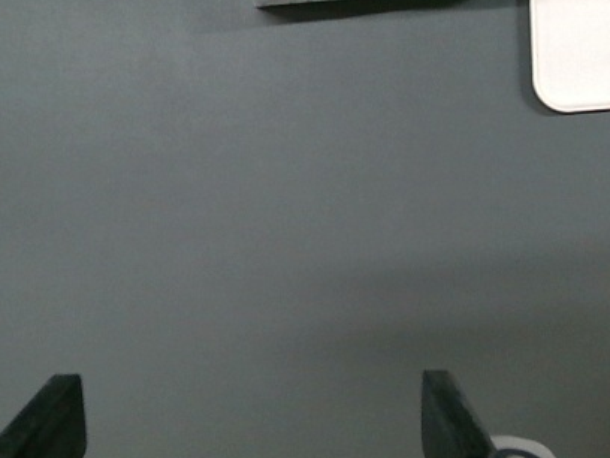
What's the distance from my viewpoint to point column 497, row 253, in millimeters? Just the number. 595
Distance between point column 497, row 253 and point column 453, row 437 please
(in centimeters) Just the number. 50.4
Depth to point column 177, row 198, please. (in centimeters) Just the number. 58.2
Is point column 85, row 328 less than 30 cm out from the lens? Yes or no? no
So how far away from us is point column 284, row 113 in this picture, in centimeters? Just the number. 56.8
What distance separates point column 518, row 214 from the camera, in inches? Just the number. 23.2
